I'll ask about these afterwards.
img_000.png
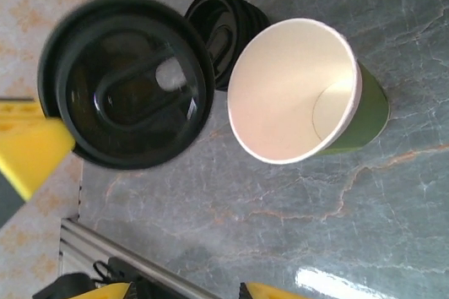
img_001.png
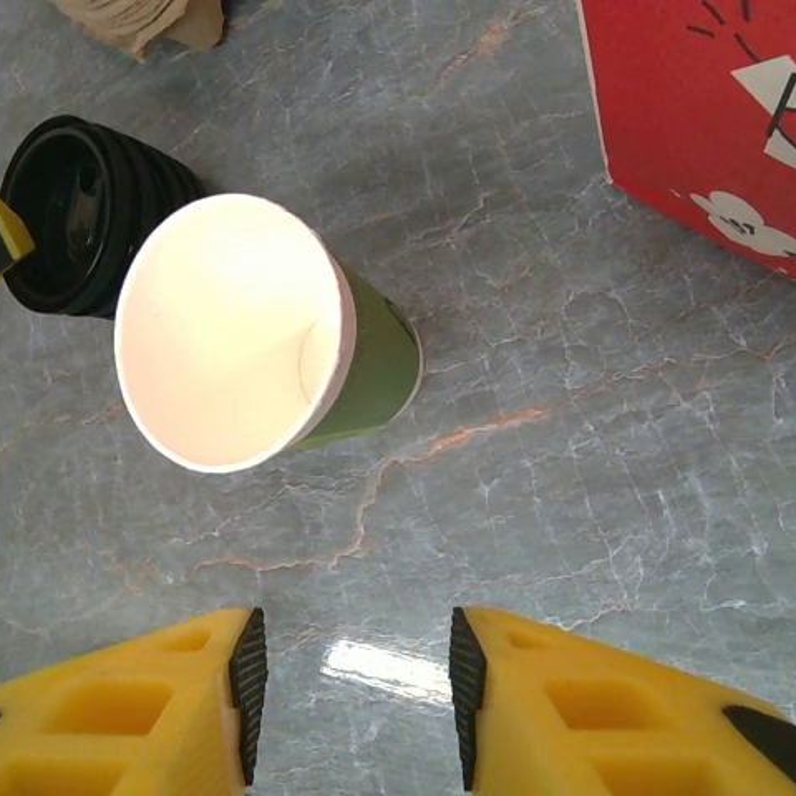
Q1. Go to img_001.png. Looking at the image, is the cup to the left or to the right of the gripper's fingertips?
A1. Left.

